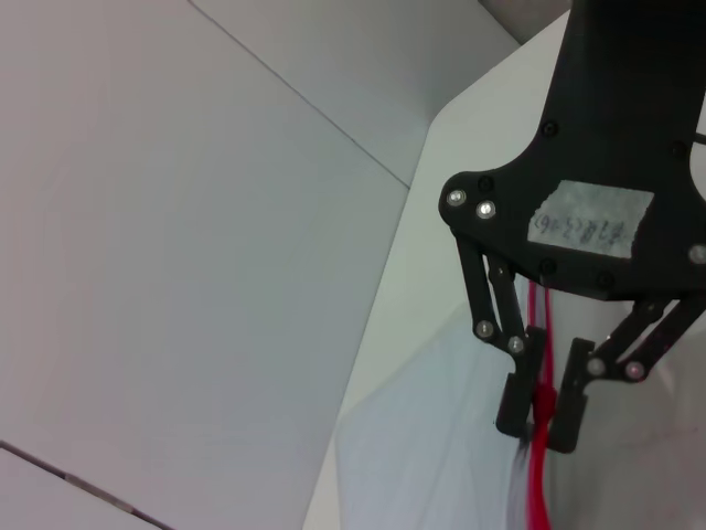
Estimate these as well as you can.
(1) How far does the spot at x=111, y=275 lie from the point of view of this shot, in millimetres?
Solution: It's about 508mm away.
(2) Let me know the depth of the spot at x=130, y=19. Use millimetres.
Solution: Estimated at 559mm.
(3) Find the distance between the spot at x=142, y=73 and the camera. Use millimetres.
Solution: Approximately 556mm.
(4) Could you work out the distance between the spot at x=348, y=88 and the spot at x=151, y=198, in millimetres?
Solution: approx 258mm
(5) From this vantage point, how far off is the spot at x=285, y=269, in millimetres?
Solution: It's 612mm away.
(6) What's the distance from my viewpoint to the spot at x=151, y=198, in millimetres?
Solution: I'd say 541mm.
(7) How far is the spot at x=117, y=159 away from the spot at x=130, y=19, in millimetres?
Solution: Close to 124mm.
